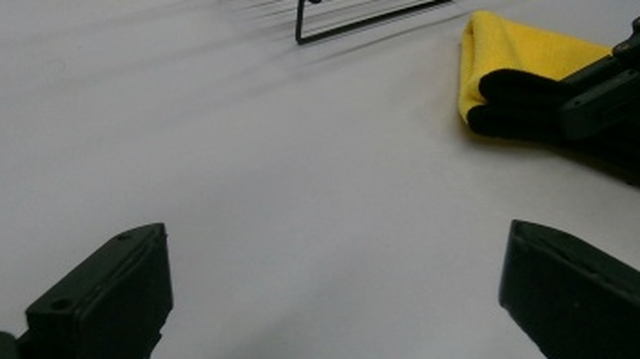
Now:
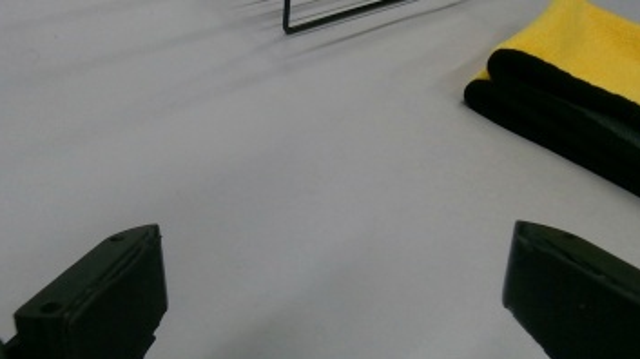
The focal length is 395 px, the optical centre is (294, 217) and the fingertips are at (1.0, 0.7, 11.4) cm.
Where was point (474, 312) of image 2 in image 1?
[472, 314]
